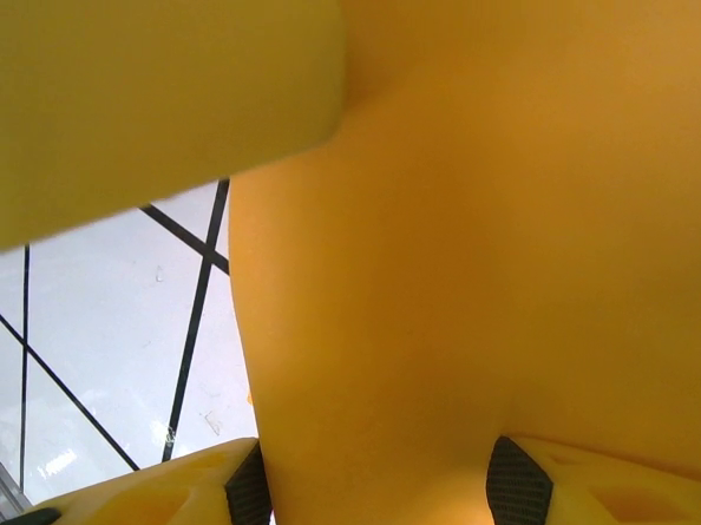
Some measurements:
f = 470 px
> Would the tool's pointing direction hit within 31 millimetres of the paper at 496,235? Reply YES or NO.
NO.
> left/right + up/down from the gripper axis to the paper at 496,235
18 millimetres right, then 45 millimetres up.
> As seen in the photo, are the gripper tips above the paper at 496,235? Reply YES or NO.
NO.
